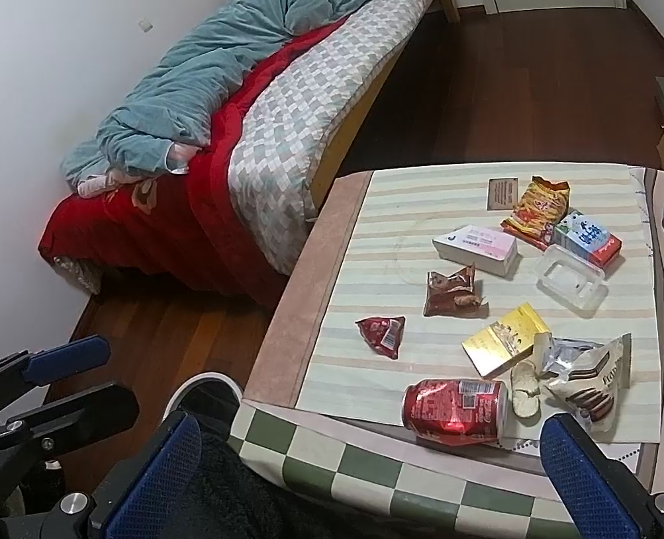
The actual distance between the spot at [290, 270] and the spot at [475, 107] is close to 108.6 centimetres.
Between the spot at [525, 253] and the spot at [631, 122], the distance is 115.8 centimetres.
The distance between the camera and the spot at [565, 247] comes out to 49.8 centimetres.
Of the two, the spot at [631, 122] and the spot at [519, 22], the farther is the spot at [519, 22].
